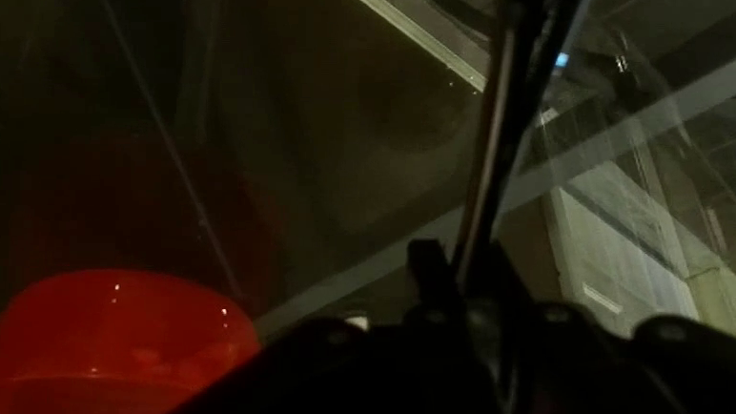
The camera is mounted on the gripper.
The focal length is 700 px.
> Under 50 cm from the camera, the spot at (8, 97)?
Yes.
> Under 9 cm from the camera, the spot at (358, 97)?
No.
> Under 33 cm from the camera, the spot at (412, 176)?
Yes.
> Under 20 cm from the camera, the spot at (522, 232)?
No.
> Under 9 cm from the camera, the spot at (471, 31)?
No.
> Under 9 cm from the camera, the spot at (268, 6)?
No.
